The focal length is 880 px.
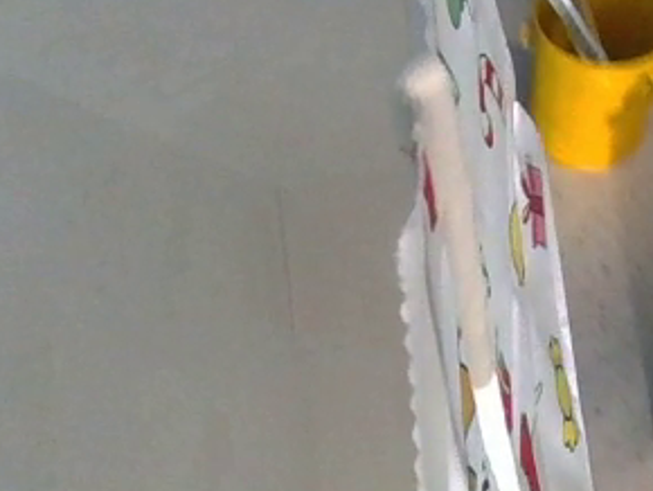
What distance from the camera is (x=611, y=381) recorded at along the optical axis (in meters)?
0.55

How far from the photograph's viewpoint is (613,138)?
1.967 feet

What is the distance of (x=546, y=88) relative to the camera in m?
0.59

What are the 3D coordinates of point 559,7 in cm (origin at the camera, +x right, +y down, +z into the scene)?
(15.4, -15.7, 56.8)

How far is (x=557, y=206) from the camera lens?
619 millimetres

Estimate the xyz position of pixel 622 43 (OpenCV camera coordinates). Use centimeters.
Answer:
(21.4, -14.6, 61.6)

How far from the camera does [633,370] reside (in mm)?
549

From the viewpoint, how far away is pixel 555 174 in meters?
0.63

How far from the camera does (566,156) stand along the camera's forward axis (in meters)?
0.63

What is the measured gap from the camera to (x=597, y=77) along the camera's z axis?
1.780ft

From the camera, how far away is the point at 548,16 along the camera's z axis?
1.915ft
